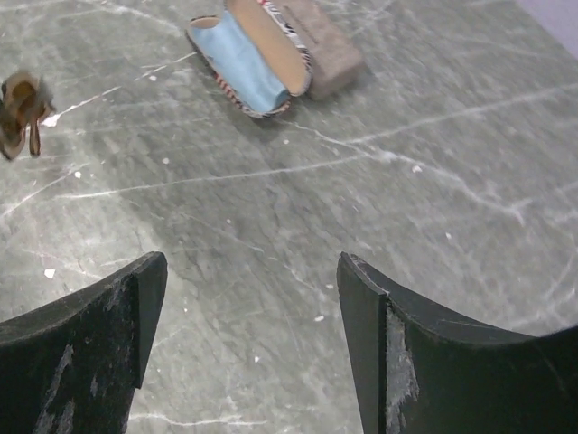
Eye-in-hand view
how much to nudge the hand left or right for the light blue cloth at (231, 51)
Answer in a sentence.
The off-center distance of the light blue cloth at (231, 51) from the gripper centerline is 1.4 in to the left.
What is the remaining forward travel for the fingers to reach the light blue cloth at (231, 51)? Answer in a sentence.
Moving straight along its axis, the tool tip reaches the level of the light blue cloth at (231, 51) after 14.0 in.
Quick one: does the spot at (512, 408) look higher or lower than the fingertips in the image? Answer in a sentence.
The spot at (512, 408) is lower in the image.
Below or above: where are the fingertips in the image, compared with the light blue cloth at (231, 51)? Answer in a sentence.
In the image, the fingertips are below the light blue cloth at (231, 51).
